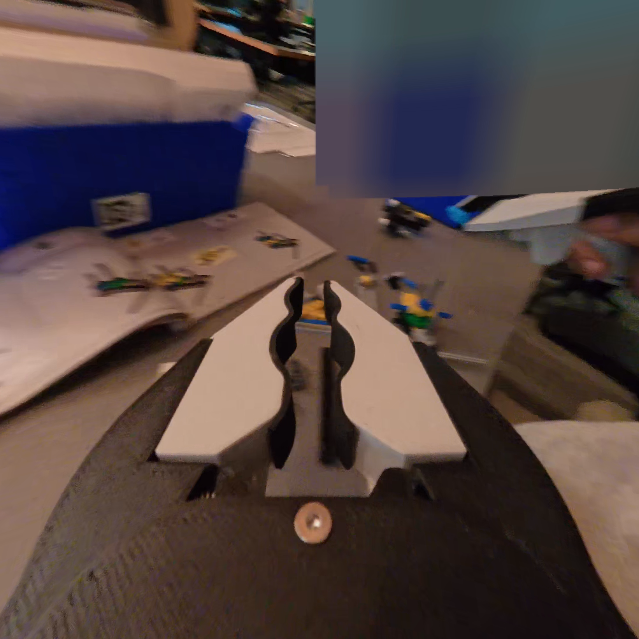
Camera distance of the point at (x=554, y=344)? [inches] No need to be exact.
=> It's about 15 in away.
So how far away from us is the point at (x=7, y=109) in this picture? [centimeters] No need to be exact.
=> Looks like 18 cm.
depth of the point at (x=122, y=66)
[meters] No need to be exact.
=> It's 0.20 m away.
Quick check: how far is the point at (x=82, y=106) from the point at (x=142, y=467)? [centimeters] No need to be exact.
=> roughly 26 cm
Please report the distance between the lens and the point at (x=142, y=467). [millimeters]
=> Maybe 63 mm.
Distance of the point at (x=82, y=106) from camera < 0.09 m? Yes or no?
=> No
